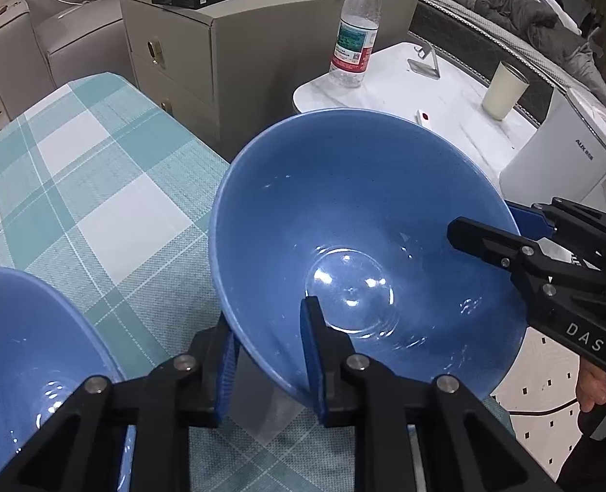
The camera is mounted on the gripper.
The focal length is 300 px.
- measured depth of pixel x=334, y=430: 6.5 inches
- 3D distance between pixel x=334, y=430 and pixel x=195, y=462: 3.5 inches
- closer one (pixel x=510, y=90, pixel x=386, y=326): pixel x=386, y=326
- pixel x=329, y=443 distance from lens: 6.3 inches
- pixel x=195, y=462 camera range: 5.5 inches
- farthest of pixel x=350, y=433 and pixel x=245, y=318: pixel x=350, y=433
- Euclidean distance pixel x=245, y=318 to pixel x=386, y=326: 4.4 inches
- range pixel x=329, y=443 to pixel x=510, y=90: 28.6 inches
